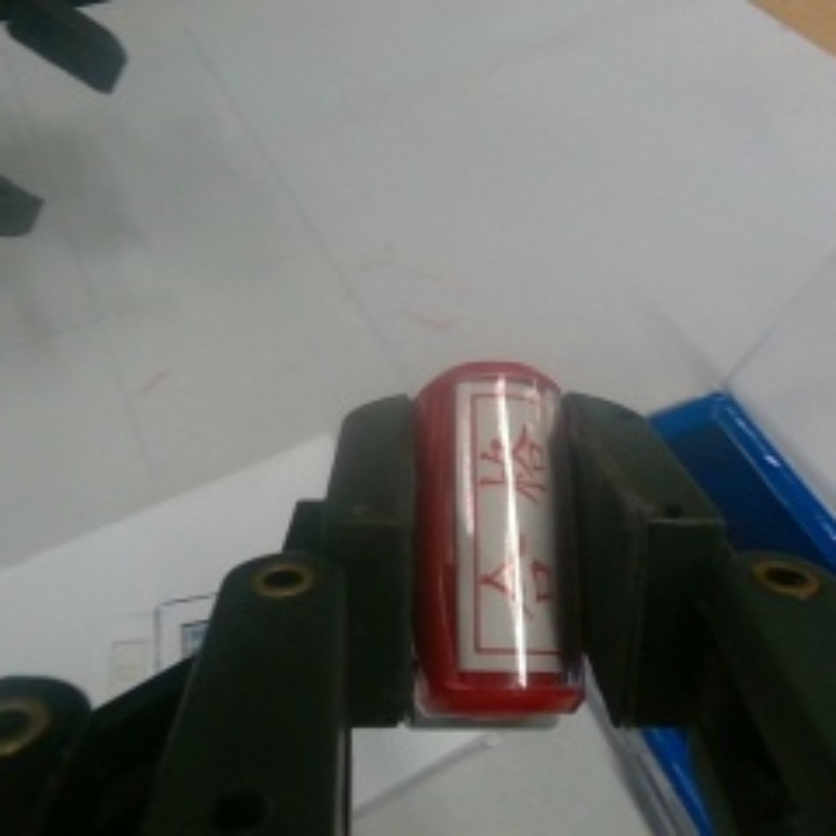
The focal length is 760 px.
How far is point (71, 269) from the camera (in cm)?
30.2
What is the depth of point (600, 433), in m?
0.089
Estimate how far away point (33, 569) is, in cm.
22.4
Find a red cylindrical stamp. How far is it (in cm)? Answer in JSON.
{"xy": [496, 569], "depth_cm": 8.4}
